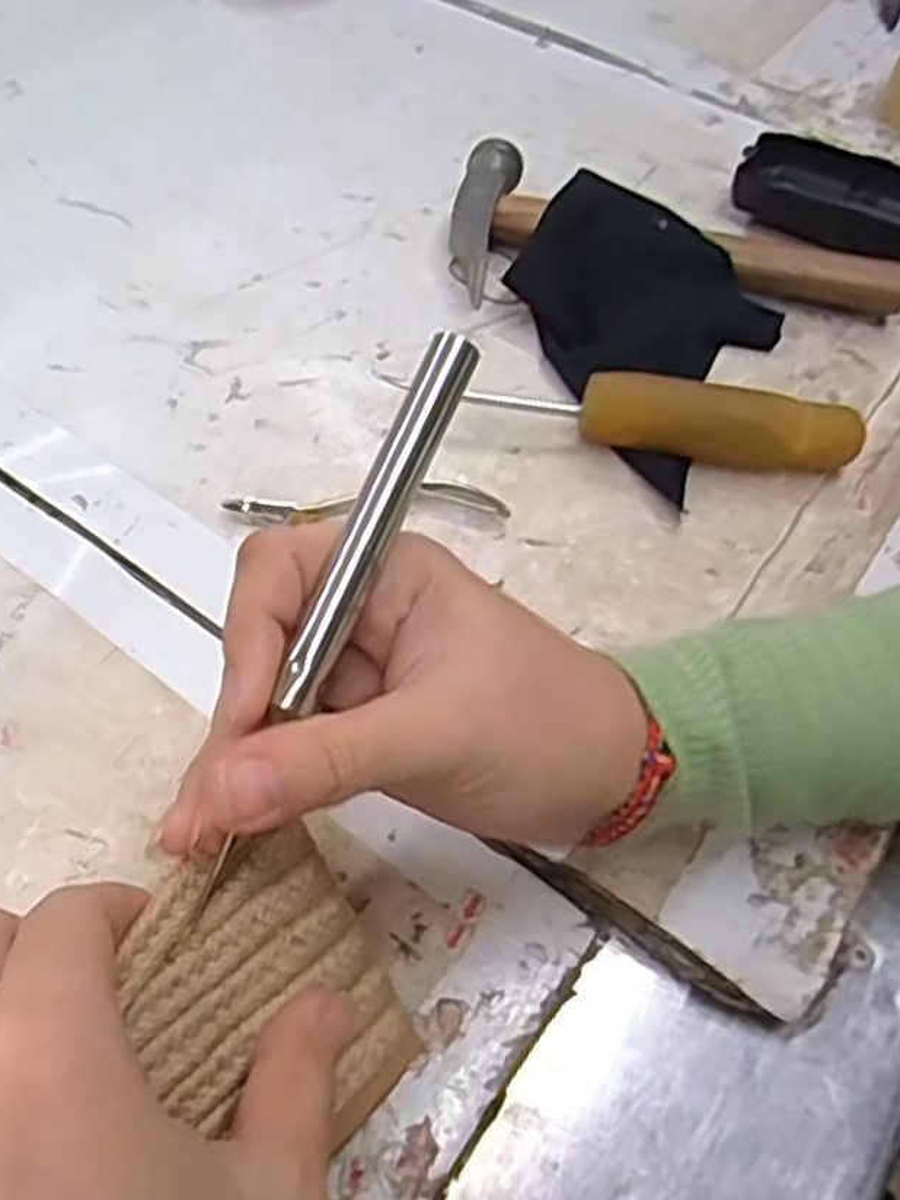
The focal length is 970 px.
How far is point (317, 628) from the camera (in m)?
0.23
